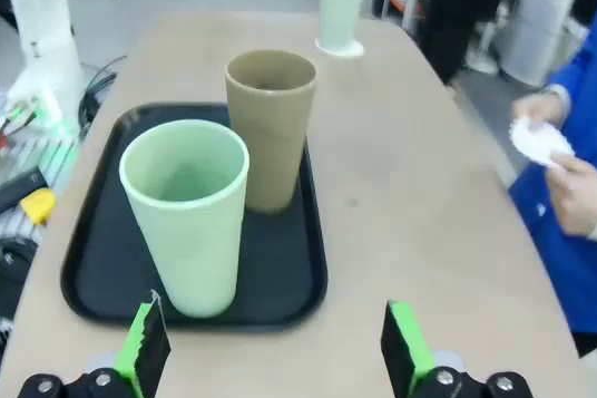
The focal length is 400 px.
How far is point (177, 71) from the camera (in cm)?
66.2
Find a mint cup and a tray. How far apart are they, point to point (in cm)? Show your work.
Mint cup: at (186, 214), depth ≈ 24.0 cm
Tray: at (99, 256), depth ≈ 39.2 cm
Offset across the image ≈ 13.5 cm
Depth offset = 39.2 - 24.0 = 15.2 cm
Total distance = √(offset across the image² + depth offset²) = √(13.5² + 15.2²) = 20.3 cm
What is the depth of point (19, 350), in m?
0.314
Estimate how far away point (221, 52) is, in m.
0.713
